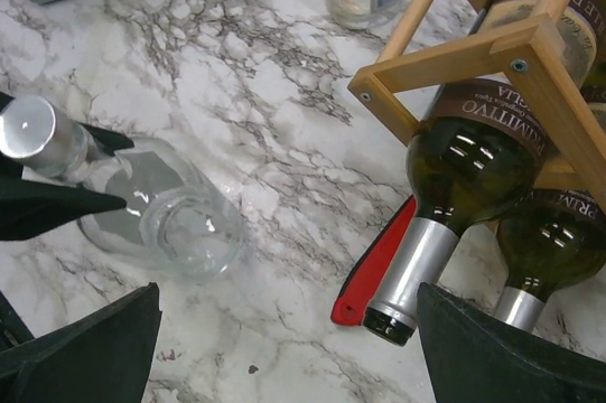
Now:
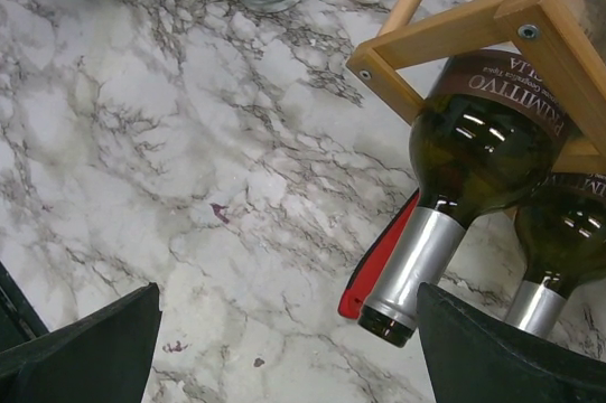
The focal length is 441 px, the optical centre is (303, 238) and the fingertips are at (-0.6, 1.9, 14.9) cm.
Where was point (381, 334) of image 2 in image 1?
[384, 333]
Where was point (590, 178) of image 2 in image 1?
[564, 194]
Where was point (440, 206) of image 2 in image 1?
[436, 217]
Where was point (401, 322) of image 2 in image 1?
[403, 322]
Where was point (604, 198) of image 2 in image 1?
[576, 212]
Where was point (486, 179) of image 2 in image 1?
[477, 193]
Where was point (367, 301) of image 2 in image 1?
[371, 303]
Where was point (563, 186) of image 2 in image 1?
[540, 201]
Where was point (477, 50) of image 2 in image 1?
[470, 79]
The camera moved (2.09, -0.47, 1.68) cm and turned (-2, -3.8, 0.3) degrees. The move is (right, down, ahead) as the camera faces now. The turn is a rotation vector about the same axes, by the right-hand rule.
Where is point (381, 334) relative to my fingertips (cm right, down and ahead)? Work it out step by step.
Match in image 1: (384, 333)
Lens distortion: small
Corrected for the turn = (384, 333) rotated by (2, 3.8, -0.3) degrees = (414, 318)
Parallax in x = 414 - 381 = 33 px
Pixels from centre = 414 - 303 = 111 px
Depth = (focal length * move right - pixels from centre * move ahead) / parallax = (441 * 2.09 - 111 * 1.68) / 33 = (921.69 - 186.48) / 33 = 735.21 / 33 = 22.3 cm
Right of the camera = (x - centre x) * depth / focal length = (381 - 303) * 22.3 / 441 = 3.9 cm
Down from the camera = (y - centre y) * depth / focal length = (334 - 238) * 22.3 / 441 = 4.9 cm
Offset = (right, down, depth) - fingertips = (3.9, 4.9, 22.3) - (-0.6, 1.9, 14.9) = (4.5, 3.0, 7.4) cm
Would the fingertips close on that exact spot? no
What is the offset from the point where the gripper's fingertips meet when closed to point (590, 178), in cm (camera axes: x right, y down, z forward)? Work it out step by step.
Match in image 1: (564, 194)
Lens distortion: small
Corrected for the turn = (564, 194) rotated by (2, 3.8, -0.3) degrees = (606, 175)
Parallax in x = 606 - 590 = 16 px
Pixels from centre = 606 - 303 = 303 px
Depth = (focal length * move right - pixels from centre * move ahead) / parallax = (441 * 2.09 - 303 * 1.68) / 16 = (921.69 - 509.04) / 16 = 412.65 / 16 = 25.8 cm
Right of the camera ~ 17.0 cm
Down from the camera ~ -3.6 cm
Offset = (right, down, depth) - fingertips = (17.0, -3.6, 25.8) - (-0.6, 1.9, 14.9) = (17.6, -5.5, 10.9) cm
Would the fingertips close on that exact spot? no
